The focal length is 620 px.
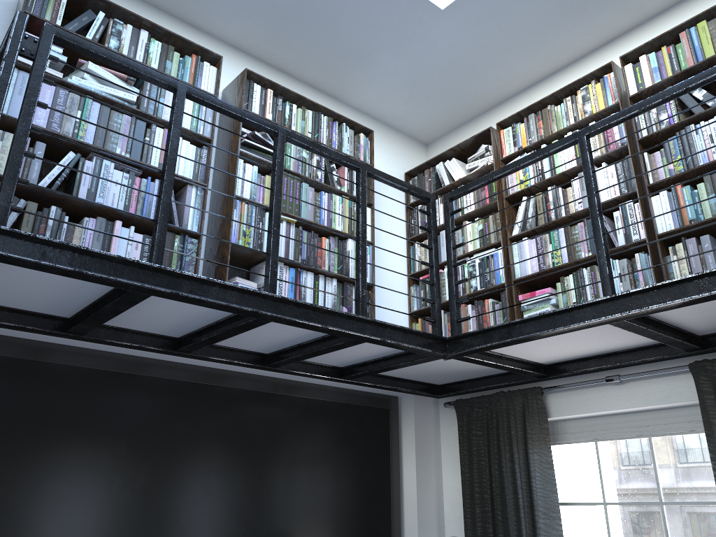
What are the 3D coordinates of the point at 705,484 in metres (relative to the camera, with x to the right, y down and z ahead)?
(1.74, 1.21, 3.10)

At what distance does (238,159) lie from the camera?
3484mm

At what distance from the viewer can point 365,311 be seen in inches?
114

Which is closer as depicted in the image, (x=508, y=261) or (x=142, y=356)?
(x=142, y=356)

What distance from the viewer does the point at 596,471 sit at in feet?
11.6

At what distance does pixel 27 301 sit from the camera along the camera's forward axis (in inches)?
103

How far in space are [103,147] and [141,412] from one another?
133 cm

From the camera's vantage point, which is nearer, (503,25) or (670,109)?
(670,109)

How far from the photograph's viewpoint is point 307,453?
12.1ft

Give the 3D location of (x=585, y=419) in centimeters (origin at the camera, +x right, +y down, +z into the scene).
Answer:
(134, 103, 365)

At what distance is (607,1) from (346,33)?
5.26 feet

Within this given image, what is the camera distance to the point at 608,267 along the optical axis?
2640 mm

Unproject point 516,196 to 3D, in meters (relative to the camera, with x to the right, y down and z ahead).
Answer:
(1.02, -0.31, 4.00)

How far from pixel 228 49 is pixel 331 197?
1219 millimetres

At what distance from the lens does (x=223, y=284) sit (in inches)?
95.5

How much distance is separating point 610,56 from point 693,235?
57.4 inches

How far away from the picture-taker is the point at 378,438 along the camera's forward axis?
13.4 ft

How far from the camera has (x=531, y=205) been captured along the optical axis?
3868 millimetres

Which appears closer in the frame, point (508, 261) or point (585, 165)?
point (585, 165)

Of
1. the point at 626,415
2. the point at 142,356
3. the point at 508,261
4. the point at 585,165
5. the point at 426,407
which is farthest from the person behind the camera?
the point at 426,407

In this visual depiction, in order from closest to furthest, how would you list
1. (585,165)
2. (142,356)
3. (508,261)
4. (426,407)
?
(585,165) < (142,356) < (508,261) < (426,407)

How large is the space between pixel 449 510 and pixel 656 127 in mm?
2687

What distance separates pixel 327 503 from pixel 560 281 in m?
1.94
